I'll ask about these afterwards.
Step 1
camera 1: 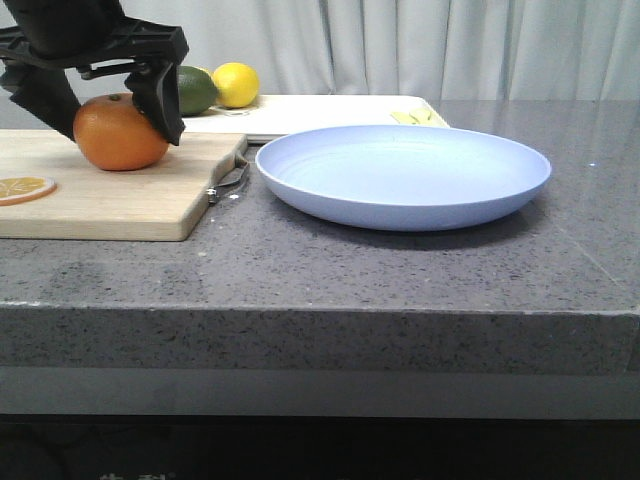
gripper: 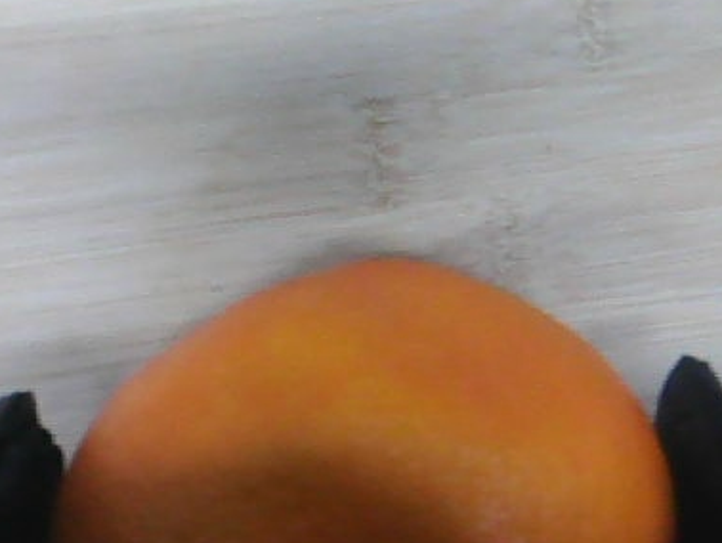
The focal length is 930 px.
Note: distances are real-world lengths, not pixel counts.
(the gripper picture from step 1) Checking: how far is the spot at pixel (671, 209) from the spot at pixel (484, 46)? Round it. 4 centimetres
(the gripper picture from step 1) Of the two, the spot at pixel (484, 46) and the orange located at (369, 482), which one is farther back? the spot at pixel (484, 46)
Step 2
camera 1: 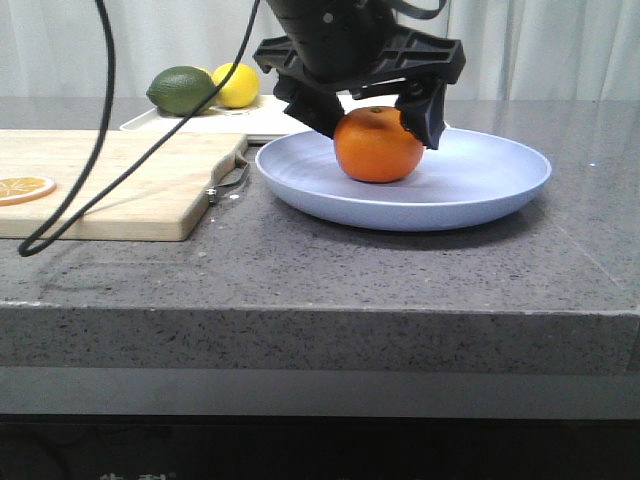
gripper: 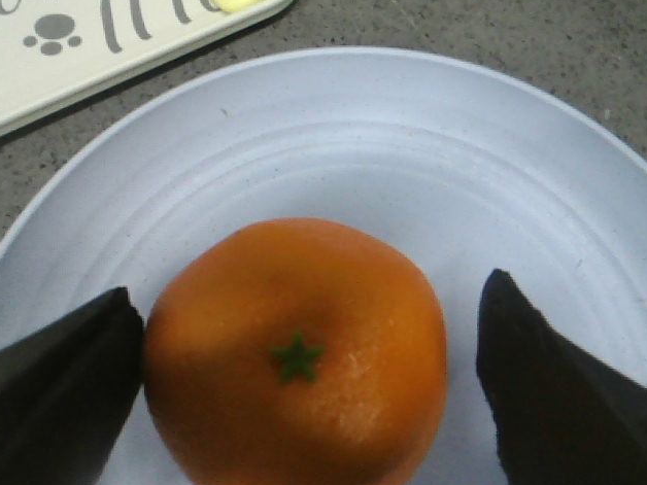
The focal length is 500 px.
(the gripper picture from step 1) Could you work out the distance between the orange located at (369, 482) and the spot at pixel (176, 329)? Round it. 7 centimetres
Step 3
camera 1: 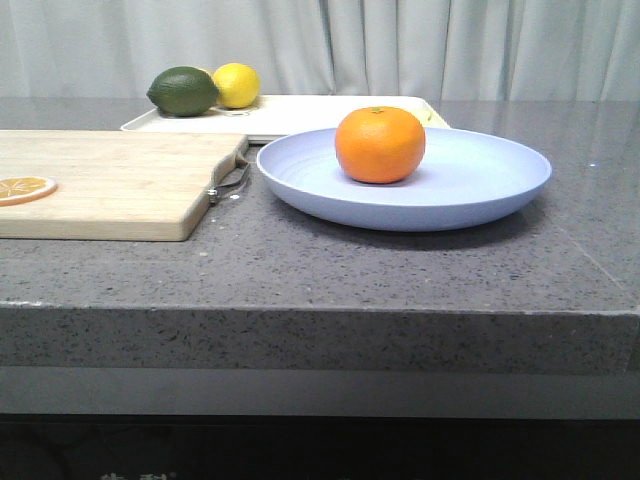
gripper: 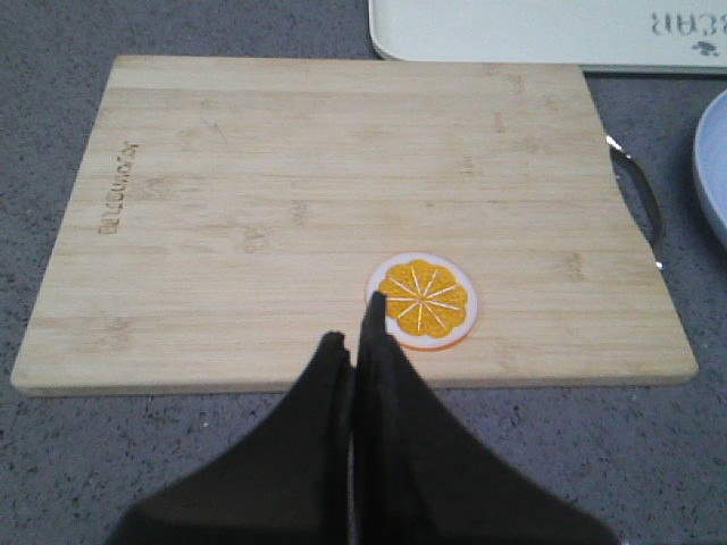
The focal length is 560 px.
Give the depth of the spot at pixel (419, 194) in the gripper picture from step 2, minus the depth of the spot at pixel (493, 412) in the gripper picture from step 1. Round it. 9 centimetres
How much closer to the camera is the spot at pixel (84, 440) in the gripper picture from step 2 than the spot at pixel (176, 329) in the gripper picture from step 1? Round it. 7 centimetres
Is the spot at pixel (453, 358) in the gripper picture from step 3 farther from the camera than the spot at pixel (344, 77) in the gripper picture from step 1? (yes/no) yes
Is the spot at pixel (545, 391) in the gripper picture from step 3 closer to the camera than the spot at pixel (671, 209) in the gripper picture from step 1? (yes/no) no
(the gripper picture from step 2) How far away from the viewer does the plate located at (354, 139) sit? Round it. 18 centimetres
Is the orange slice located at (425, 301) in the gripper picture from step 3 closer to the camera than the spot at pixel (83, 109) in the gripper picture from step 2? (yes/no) no
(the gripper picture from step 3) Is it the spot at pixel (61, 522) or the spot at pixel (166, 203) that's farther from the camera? the spot at pixel (166, 203)
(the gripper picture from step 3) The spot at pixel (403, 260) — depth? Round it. 30 centimetres
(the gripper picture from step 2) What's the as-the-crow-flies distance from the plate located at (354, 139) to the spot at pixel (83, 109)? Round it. 10 centimetres
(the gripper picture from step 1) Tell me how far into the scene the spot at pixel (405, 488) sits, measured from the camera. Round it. 9 centimetres
